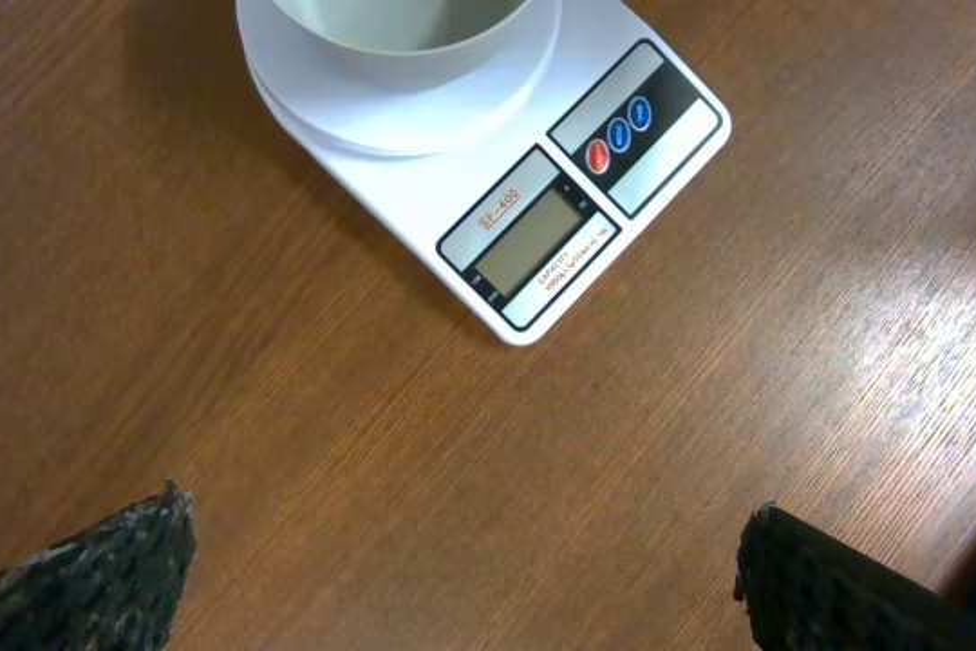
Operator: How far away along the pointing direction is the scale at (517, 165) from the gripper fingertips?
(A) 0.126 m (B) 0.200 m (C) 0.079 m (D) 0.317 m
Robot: B
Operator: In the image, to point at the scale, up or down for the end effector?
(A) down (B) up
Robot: B
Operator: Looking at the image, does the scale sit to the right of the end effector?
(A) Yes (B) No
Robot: A
